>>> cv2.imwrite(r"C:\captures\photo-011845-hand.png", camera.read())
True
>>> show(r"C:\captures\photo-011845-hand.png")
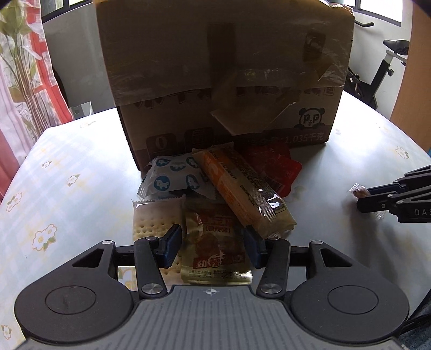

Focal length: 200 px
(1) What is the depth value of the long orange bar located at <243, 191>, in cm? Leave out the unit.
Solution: 17.1
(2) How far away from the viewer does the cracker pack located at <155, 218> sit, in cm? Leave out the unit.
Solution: 18.2
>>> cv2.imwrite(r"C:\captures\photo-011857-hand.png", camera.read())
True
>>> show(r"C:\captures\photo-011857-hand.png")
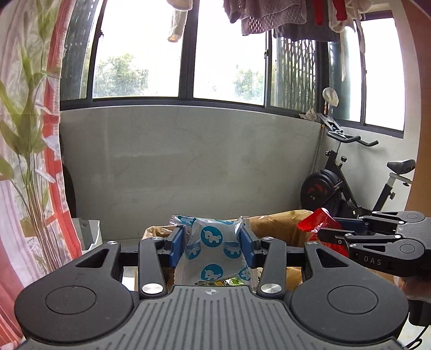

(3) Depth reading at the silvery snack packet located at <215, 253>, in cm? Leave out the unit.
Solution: 13.8
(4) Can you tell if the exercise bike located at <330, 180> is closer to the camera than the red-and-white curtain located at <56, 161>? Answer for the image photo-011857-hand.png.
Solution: no
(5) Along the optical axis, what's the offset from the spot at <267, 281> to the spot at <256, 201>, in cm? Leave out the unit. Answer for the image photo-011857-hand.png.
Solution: 169.0
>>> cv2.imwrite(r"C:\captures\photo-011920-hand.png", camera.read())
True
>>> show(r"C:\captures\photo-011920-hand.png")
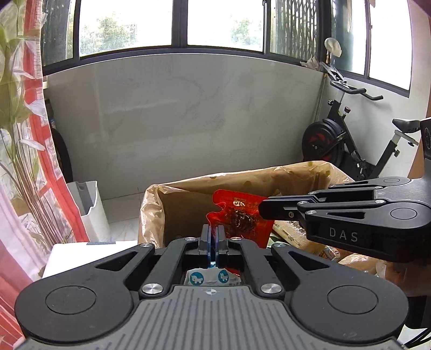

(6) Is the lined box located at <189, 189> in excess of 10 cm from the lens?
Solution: yes
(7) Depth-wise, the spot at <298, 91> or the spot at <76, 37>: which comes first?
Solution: spot at <76, 37>
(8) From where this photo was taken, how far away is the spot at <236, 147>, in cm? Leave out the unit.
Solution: 161.7
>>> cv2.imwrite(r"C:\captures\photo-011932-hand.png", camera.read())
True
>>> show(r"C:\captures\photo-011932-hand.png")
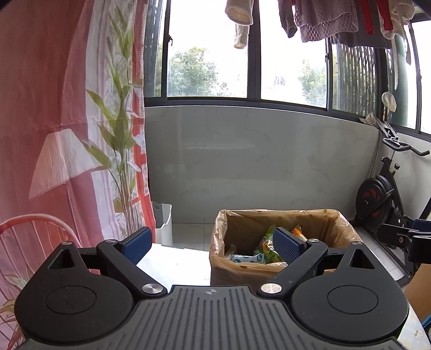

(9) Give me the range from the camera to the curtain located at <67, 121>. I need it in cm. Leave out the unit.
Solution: 36.5
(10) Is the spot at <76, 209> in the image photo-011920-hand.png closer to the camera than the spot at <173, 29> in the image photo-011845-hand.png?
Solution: no
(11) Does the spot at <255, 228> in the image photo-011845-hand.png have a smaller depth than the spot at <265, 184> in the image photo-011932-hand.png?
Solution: yes
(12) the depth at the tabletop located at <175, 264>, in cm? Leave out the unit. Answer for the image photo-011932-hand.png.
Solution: 58.5
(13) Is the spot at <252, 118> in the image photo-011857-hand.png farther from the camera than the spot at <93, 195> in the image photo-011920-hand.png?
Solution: yes
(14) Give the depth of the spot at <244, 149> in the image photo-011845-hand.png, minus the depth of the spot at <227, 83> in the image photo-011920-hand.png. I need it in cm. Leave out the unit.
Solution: -106.1
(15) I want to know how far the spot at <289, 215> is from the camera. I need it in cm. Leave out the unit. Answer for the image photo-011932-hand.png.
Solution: 46.2
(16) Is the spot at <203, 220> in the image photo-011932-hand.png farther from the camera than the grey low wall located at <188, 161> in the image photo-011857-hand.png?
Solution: yes
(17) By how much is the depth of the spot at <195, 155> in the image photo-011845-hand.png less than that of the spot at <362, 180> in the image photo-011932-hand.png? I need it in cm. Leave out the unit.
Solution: 143.4
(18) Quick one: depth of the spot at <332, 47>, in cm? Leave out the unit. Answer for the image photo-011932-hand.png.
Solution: 137.8
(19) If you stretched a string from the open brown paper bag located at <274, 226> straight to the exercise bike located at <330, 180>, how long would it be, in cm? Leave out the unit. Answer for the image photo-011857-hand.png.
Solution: 142.0
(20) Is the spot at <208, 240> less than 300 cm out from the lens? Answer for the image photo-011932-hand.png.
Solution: yes
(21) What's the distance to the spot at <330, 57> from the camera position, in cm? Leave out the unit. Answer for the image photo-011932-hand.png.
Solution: 137.8
